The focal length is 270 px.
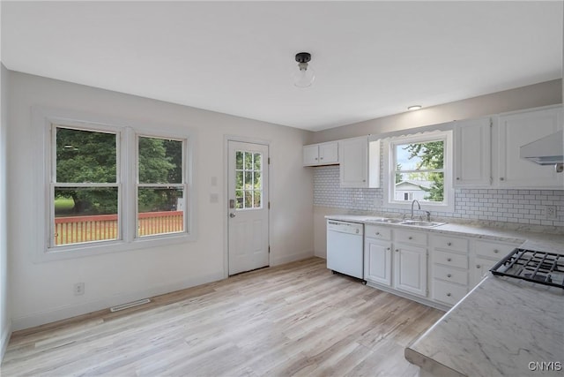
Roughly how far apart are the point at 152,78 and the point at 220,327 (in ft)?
8.37

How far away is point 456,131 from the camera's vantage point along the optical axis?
10.3ft

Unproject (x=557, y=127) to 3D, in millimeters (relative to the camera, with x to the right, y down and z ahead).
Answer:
(2548, -563, 2490)

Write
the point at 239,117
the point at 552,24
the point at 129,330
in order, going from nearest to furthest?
the point at 552,24 < the point at 129,330 < the point at 239,117

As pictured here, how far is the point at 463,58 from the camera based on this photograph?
2266mm

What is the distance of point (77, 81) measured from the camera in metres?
2.77

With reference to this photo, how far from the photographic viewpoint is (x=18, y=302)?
2.54 meters

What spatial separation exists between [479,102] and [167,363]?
13.6 feet

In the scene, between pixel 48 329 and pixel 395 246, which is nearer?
pixel 48 329

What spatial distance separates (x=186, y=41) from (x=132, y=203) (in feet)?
6.72

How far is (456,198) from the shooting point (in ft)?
11.2

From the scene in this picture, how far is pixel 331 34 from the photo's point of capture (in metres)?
1.92

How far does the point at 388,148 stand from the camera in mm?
4156

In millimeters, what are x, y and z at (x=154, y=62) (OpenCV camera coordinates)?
(-1110, -1098, 2346)

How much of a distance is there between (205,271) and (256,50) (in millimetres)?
2937

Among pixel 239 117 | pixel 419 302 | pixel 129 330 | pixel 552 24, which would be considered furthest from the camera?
pixel 239 117

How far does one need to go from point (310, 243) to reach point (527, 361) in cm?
454

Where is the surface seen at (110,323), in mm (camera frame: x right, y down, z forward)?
(-1713, 1348, 2689)

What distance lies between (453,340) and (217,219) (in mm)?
3420

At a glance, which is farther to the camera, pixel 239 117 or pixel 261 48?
pixel 239 117

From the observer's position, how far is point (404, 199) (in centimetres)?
401

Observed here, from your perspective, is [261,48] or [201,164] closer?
[261,48]

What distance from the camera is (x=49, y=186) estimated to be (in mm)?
2727
